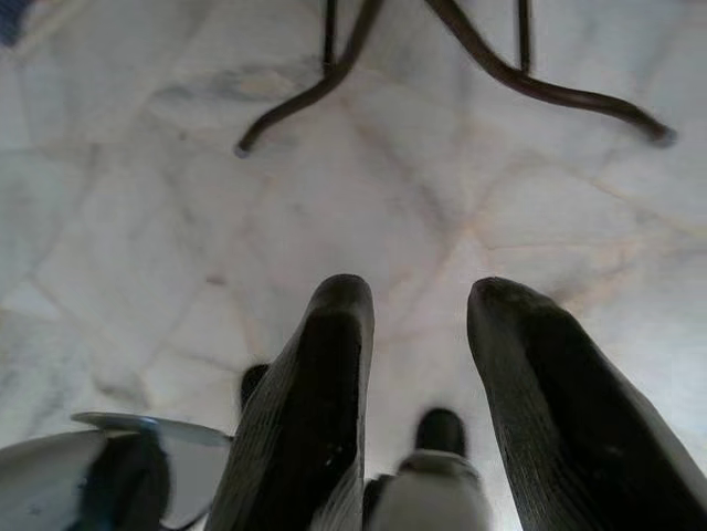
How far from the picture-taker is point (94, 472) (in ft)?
0.938

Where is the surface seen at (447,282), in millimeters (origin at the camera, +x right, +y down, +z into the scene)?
(136, 29, 656)

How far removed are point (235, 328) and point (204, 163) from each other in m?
0.314

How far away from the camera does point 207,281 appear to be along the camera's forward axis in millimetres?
751

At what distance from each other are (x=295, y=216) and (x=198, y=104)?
0.317 metres

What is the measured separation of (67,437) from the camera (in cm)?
30.2

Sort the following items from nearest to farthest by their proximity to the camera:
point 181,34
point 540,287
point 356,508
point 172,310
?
1. point 356,508
2. point 540,287
3. point 172,310
4. point 181,34

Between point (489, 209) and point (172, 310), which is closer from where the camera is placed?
point (489, 209)

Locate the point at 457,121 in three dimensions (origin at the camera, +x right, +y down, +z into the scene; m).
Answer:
(0.161, -0.222, 0.697)

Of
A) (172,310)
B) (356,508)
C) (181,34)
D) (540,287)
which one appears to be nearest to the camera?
(356,508)

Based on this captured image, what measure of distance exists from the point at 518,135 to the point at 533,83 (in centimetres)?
14.6

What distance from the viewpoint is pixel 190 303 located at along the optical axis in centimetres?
75.0

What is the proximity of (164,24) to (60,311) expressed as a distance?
59.4 cm

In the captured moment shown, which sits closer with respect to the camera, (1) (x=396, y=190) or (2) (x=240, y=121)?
(1) (x=396, y=190)

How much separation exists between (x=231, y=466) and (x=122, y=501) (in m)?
0.301

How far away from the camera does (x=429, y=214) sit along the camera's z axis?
680mm

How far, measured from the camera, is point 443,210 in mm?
676

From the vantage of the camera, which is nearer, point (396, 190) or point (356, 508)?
point (356, 508)

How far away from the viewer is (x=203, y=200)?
79.6cm

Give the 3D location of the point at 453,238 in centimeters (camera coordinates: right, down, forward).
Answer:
(14.6, -3.6, 66.6)

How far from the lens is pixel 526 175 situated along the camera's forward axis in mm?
659

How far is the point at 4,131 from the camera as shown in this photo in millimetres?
924
